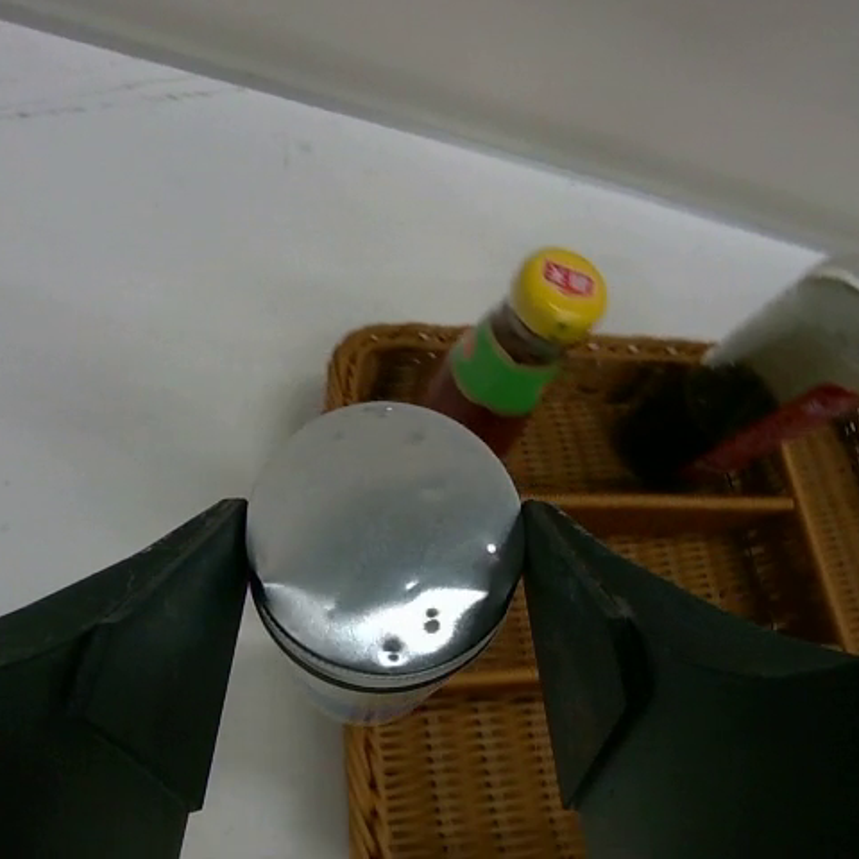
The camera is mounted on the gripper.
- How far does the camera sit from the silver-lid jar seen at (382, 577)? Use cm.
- 12.8 centimetres
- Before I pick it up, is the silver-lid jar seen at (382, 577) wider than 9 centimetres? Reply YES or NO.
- NO
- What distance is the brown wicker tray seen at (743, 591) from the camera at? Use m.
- 0.426 metres
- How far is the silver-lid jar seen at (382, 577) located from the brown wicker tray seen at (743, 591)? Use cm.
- 37.2 centimetres
